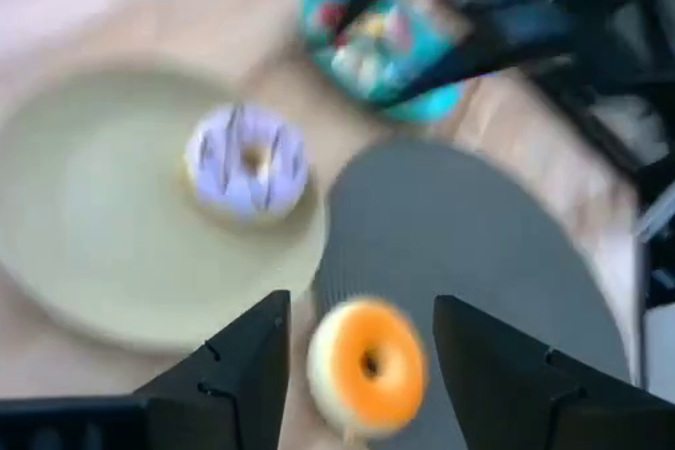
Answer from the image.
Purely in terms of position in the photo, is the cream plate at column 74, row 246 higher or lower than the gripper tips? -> Higher.
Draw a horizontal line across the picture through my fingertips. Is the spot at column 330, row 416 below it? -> Yes.
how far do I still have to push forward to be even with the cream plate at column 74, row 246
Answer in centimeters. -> 12.9 cm.
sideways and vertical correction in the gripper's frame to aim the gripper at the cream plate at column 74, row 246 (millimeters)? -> Left 155 mm, down 32 mm.
